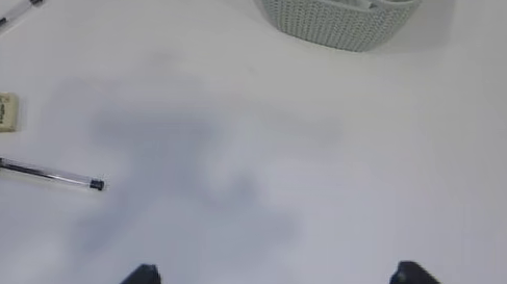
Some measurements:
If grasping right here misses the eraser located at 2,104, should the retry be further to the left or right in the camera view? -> left
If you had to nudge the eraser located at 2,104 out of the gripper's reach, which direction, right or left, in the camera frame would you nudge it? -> left
